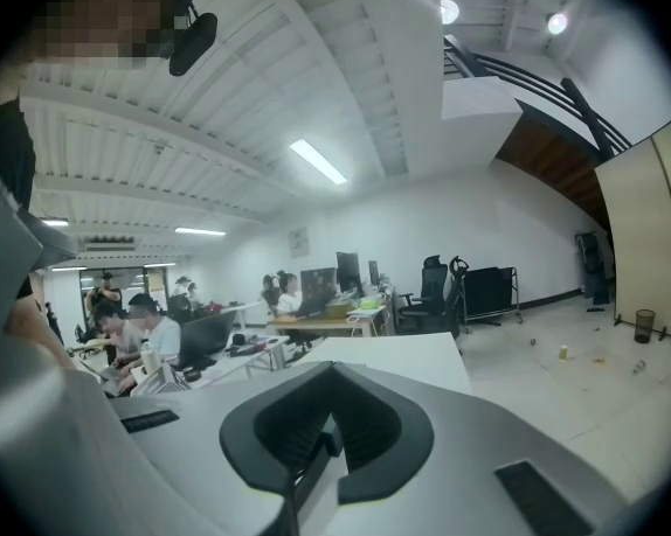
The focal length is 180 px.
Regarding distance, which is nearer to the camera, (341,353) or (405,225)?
(341,353)

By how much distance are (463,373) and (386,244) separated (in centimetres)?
367.3

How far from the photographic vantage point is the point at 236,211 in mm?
4512

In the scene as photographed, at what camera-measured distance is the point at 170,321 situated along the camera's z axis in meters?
1.309

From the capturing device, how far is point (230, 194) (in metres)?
3.734

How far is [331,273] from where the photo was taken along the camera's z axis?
1939 millimetres

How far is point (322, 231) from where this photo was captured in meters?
4.412

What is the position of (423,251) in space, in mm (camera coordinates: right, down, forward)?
(1944, -366, 3665)

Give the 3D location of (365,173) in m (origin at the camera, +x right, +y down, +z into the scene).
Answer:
(0.719, -2.279, 3.945)

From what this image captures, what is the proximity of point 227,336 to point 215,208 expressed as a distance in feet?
13.469

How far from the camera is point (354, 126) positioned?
2.464 meters

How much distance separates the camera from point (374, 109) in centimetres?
212.7

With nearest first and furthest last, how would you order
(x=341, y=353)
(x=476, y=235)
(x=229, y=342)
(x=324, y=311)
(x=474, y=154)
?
(x=341, y=353) < (x=229, y=342) < (x=324, y=311) < (x=474, y=154) < (x=476, y=235)

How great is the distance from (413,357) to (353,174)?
4200mm

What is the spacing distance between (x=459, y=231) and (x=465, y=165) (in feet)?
4.970

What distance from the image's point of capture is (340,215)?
4.332 metres

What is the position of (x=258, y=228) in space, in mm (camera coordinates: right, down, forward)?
(-2371, -1243, 5164)

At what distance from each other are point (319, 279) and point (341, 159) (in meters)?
2.802

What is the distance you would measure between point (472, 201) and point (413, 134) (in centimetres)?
210.2

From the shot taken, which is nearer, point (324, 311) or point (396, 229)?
point (324, 311)

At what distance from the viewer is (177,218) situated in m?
3.977

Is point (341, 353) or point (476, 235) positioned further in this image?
point (476, 235)

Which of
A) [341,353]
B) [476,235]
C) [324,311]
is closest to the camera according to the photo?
[341,353]
